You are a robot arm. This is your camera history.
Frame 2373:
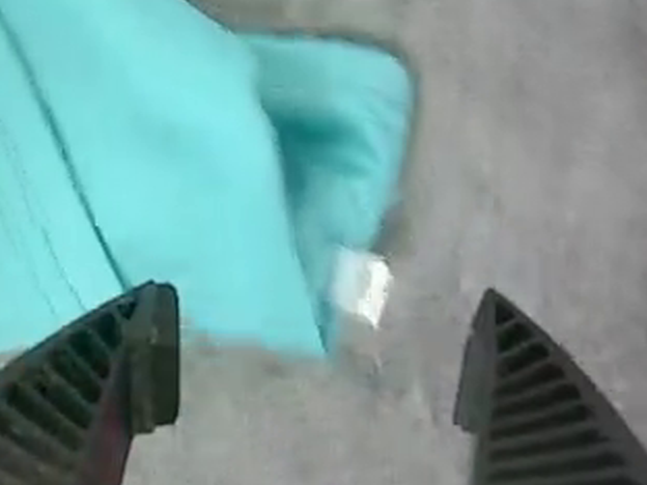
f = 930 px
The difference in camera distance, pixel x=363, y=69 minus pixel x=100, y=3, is 1.6 in.
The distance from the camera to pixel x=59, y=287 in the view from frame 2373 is 8.6 in.
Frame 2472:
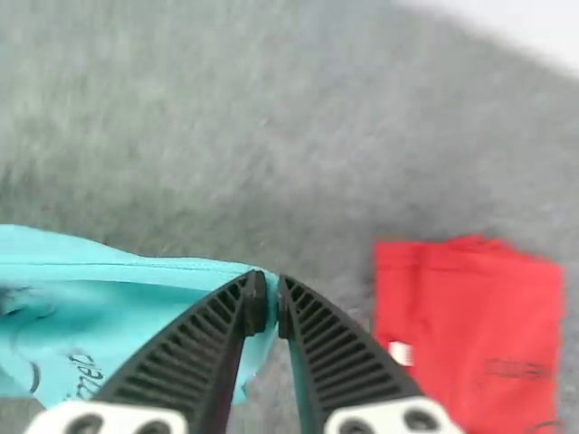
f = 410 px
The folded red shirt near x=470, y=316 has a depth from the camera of 12.4 in.
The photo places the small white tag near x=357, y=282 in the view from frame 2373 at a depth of 10.1 in.
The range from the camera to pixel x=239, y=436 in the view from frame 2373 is 10.3 in.
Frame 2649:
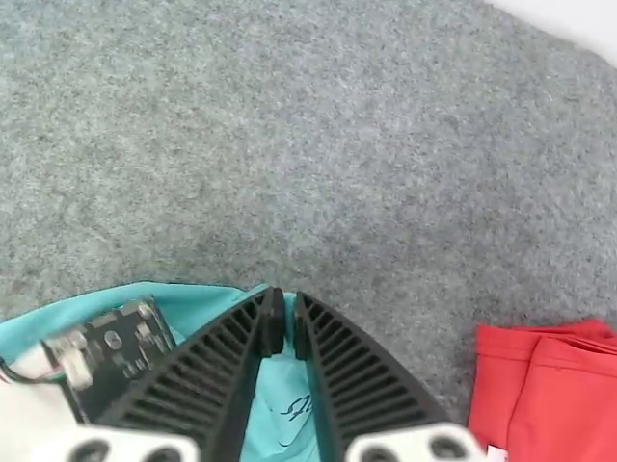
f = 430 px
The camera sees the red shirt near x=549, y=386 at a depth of 10.1 in.
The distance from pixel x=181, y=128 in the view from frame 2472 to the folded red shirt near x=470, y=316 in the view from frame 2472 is 10.6 in.
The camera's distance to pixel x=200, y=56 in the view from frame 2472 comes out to 13.3 in.
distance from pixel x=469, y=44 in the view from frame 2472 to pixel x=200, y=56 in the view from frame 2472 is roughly 9.9 in
